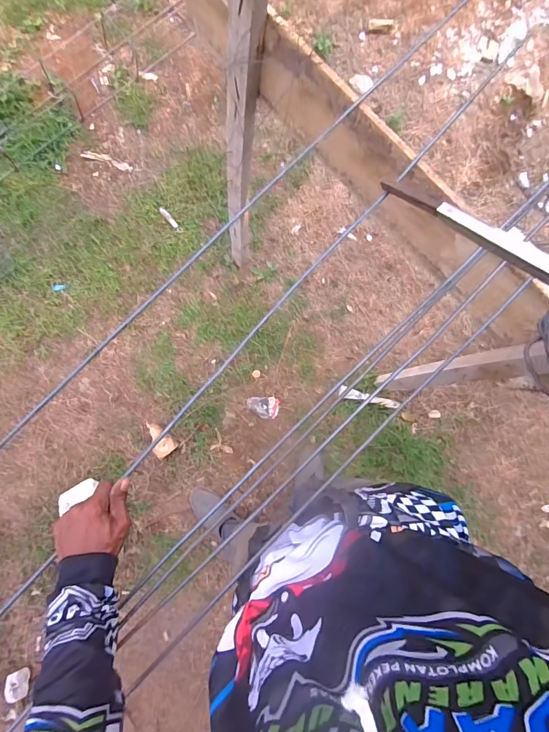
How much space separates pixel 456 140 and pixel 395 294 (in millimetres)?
669

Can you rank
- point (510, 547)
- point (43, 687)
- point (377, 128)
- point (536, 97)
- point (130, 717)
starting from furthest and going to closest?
point (536, 97) → point (510, 547) → point (130, 717) → point (377, 128) → point (43, 687)

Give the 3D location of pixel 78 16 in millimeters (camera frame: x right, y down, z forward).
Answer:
(-742, -1320, 1428)

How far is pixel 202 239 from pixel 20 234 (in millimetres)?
651

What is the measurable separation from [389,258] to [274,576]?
1279mm

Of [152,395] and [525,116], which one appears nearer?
[152,395]

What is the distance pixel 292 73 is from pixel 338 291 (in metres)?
0.800

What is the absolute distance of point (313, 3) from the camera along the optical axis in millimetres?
1503

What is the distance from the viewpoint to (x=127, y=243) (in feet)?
4.542

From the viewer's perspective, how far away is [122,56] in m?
1.399

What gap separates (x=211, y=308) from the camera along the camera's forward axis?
137.2 centimetres

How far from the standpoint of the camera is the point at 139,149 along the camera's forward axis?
1419mm

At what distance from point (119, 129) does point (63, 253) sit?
1.680ft

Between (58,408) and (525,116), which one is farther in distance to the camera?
(525,116)

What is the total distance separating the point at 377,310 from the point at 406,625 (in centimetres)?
123.0

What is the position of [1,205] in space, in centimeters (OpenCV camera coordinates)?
(-98.8, -57.9, 135.3)

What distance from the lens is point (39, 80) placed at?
1401 mm

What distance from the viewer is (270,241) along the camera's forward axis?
55.64 inches

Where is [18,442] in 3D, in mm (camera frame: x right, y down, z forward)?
(-872, 262, 1265)

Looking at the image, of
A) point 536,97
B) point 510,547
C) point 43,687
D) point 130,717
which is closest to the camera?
point 43,687

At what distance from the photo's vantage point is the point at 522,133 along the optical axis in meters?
1.511

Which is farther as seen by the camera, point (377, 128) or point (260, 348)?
point (260, 348)

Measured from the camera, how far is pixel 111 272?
1.372 m
